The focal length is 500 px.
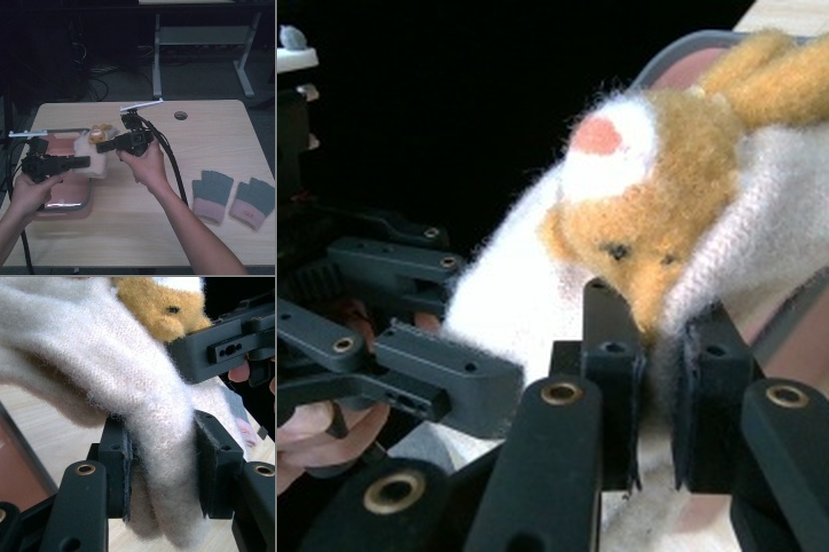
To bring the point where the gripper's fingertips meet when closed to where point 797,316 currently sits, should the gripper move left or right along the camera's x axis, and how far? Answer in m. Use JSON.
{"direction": "right", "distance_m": 0.082}

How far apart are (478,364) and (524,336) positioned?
15mm

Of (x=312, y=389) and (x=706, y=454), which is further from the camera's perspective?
(x=312, y=389)

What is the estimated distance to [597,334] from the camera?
0.081 metres

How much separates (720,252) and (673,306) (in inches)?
0.51

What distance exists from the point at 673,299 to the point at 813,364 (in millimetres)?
189

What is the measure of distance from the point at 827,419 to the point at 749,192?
43 millimetres

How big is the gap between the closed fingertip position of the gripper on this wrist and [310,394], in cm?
8.6

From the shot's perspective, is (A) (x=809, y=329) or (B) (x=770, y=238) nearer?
(B) (x=770, y=238)

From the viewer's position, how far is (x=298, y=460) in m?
0.206

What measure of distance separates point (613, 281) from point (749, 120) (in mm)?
40

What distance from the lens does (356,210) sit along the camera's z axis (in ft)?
0.636

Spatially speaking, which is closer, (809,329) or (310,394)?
(310,394)

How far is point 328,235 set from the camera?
0.185 m

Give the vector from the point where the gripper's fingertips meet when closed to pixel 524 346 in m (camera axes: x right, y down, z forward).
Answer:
(-0.025, 0.011, 0.013)

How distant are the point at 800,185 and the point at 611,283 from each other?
0.039 meters

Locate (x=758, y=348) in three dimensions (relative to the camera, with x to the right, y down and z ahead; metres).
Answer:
(0.083, 0.029, 0.194)

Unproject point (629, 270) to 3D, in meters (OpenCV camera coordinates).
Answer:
(0.015, -0.001, 0.093)

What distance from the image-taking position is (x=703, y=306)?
0.294 feet

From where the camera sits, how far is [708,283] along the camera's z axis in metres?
0.089

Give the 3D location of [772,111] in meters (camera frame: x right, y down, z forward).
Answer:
(0.041, -0.031, 0.091)

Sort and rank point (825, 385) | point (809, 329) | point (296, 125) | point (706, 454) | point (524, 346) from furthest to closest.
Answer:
point (825, 385), point (809, 329), point (296, 125), point (524, 346), point (706, 454)

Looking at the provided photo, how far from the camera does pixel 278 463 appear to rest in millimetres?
209

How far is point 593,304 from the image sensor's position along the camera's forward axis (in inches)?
3.60

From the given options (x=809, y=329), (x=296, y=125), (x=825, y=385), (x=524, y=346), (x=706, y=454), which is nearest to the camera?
(x=706, y=454)

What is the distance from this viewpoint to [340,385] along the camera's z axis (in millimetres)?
132

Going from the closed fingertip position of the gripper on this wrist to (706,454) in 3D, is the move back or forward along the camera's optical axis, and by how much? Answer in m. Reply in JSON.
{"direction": "back", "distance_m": 0.035}
